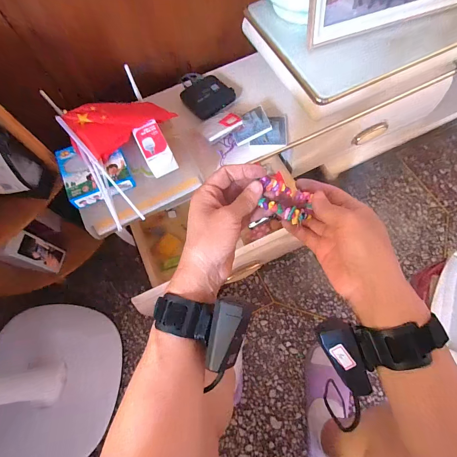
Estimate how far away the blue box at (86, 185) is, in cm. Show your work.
Opposite edges: (63, 184), (125, 159)
Real span: about 13.4 cm
Apparent span = sqrt((125 - 63)^2 + (184 - 159)^2) = 67 px
Focal length: about 290 px
Depth = focal length * real span / apparent span = 290 * 13.4 / 67 = 58.0 cm
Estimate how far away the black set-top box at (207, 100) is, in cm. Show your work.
Opposite edges: (179, 97), (236, 97)
Real span: about 14.3 cm
Apparent span = 236 - 179 = 57 px
Depth = focal length * real span / apparent span = 290 * 14.3 / 57 = 72.8 cm
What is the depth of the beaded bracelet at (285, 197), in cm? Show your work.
Opposite edges: (260, 181), (311, 208)
Real span: about 6.8 cm
Apparent span = sqrt((311 - 260)^2 + (208 - 181)^2) = 58 px
Depth = focal length * real span / apparent span = 290 * 6.8 / 58 = 34.0 cm
